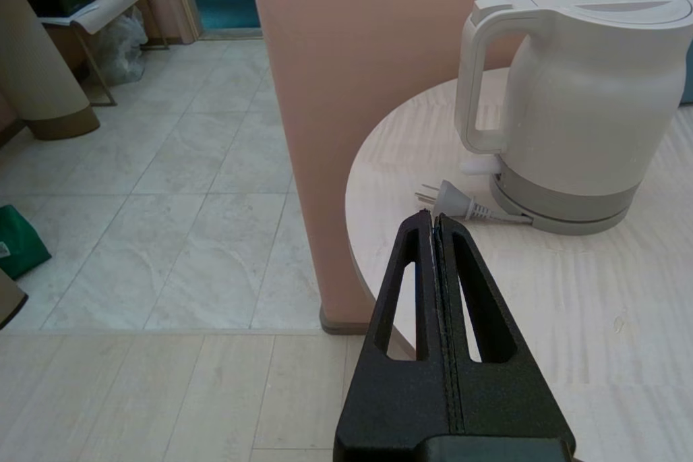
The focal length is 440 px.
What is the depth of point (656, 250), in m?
0.407
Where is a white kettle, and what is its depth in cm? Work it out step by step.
Position in the image: (598, 69)
Edge pixels: (455, 117), (671, 117)
Apparent size = 671 - 455 = 216 px
Physical size ≈ 17.4 cm
Depth = focal length · physical size / apparent size = 440 · 17.4 / 216 = 35.4 cm
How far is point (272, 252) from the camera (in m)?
1.429
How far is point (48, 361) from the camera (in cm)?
118.2
